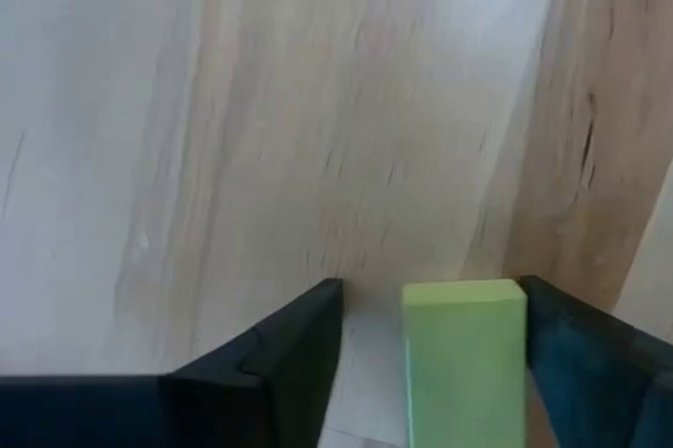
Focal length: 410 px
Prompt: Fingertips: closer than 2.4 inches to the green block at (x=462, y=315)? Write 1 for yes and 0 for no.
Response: 1

